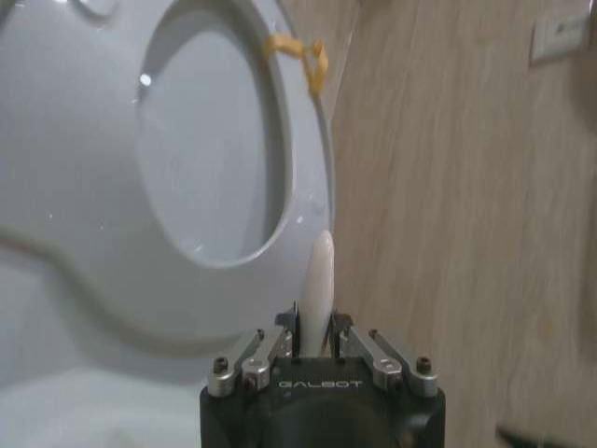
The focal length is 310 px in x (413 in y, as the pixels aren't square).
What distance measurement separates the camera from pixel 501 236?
575 millimetres

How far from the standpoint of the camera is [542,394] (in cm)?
46.4

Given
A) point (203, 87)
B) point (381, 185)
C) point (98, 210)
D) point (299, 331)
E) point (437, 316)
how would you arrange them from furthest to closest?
1. point (381, 185)
2. point (437, 316)
3. point (203, 87)
4. point (98, 210)
5. point (299, 331)

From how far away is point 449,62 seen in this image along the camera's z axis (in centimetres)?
79.5

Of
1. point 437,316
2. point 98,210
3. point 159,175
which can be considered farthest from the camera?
point 437,316

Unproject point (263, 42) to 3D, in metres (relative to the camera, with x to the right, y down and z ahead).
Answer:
(-0.062, -0.220, 0.478)

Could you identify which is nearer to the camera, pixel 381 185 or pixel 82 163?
pixel 82 163

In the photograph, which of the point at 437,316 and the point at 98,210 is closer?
the point at 98,210

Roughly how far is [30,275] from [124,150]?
4.05 inches

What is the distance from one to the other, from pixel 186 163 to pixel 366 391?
0.34 metres

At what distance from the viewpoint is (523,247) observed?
1.784 ft

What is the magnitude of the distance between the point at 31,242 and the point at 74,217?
1.21 inches

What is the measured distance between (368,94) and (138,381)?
877mm

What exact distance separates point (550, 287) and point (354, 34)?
0.89 m

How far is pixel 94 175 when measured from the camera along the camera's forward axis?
0.25 m

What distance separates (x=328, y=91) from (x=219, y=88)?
2.167 ft

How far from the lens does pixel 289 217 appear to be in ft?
1.30

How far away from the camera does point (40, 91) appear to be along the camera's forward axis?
0.744 ft

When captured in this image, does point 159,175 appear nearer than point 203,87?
Yes

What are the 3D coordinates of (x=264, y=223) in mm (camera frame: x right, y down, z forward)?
(-55, -6, 437)

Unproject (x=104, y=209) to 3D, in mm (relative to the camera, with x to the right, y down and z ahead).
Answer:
(-170, -12, 258)

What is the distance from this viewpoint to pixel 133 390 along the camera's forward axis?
30.0 cm

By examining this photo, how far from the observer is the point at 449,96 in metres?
0.76
